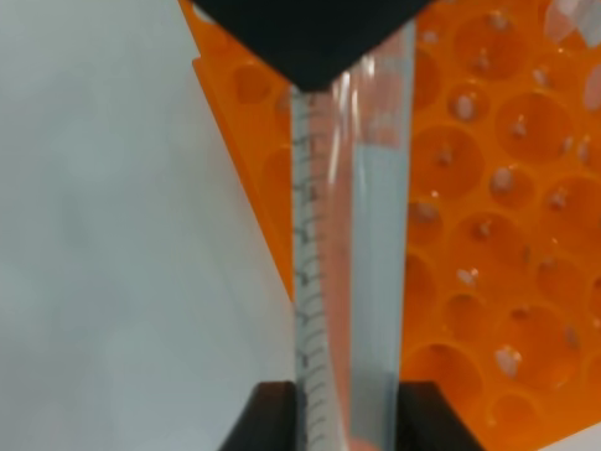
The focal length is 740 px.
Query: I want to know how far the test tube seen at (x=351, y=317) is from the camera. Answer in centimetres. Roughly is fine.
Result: 11 cm
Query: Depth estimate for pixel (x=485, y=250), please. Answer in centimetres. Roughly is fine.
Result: 27 cm
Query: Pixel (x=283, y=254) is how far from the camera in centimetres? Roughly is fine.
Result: 28 cm
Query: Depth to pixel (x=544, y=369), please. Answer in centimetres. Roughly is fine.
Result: 25 cm
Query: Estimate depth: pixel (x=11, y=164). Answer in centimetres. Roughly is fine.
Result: 32 cm
